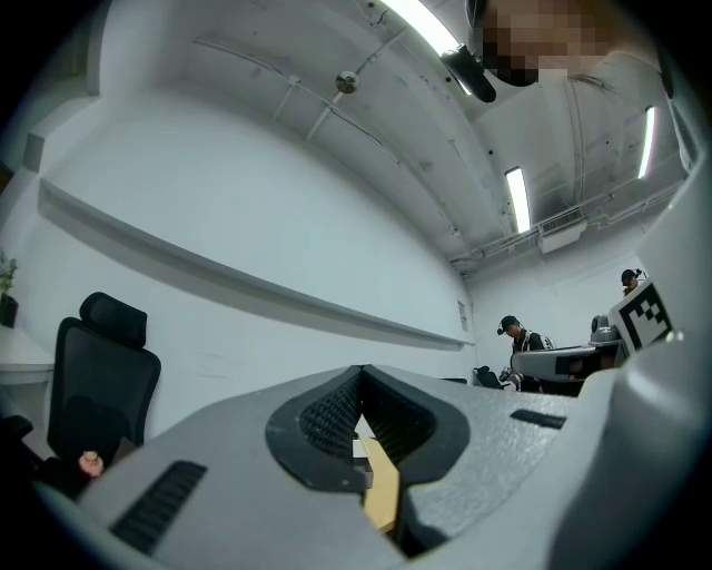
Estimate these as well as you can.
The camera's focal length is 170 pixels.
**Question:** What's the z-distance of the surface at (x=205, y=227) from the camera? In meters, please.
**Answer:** 0.67 m

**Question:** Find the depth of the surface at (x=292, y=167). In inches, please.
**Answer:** 47 in

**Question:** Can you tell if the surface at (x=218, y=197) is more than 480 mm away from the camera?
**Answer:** Yes

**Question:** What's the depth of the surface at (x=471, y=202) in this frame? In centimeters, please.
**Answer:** 225 cm

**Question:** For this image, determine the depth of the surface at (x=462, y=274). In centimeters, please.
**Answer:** 371 cm

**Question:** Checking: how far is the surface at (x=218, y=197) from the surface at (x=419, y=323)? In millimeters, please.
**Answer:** 1992 mm

